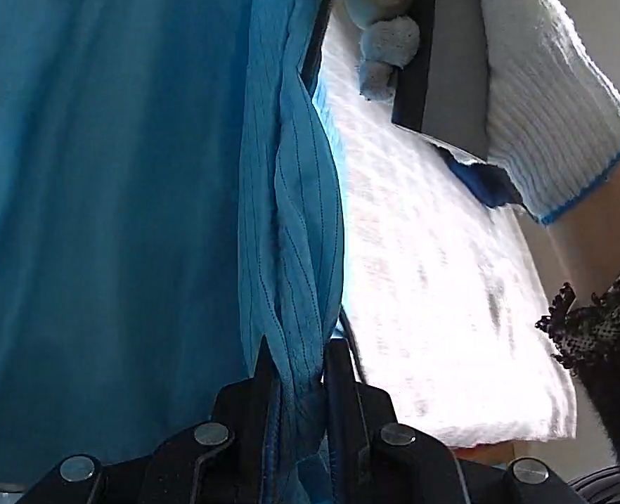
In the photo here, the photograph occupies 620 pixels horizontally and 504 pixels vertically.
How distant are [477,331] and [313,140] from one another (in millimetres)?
298

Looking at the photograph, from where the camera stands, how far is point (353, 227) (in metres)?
0.292

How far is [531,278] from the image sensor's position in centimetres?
63.0

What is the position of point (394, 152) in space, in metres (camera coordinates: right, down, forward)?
(0.081, -0.095, 0.405)

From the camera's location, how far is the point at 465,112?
14.9 centimetres

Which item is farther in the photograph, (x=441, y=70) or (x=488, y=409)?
(x=488, y=409)

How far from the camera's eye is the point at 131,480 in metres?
0.067

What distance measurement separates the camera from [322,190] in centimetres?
13.3

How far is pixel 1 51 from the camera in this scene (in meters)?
0.138

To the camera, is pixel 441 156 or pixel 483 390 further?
pixel 441 156

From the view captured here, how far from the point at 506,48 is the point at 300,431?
147mm

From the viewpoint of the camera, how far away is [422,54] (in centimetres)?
15.0

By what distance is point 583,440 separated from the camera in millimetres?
908

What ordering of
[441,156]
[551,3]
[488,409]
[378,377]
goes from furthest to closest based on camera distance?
[441,156] → [488,409] → [378,377] → [551,3]

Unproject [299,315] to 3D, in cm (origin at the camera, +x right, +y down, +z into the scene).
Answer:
(-0.3, 1.7, 11.5)

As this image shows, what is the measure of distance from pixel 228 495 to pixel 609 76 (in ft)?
4.975

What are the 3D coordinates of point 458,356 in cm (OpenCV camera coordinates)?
(11.8, 8.3, 32.3)

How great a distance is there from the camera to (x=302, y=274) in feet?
0.389

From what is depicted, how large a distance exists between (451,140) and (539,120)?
0.035 m

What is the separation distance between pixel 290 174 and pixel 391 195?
238 mm

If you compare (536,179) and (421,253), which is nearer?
(536,179)

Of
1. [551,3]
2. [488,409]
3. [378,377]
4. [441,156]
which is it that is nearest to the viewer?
[551,3]

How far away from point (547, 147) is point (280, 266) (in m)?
0.107
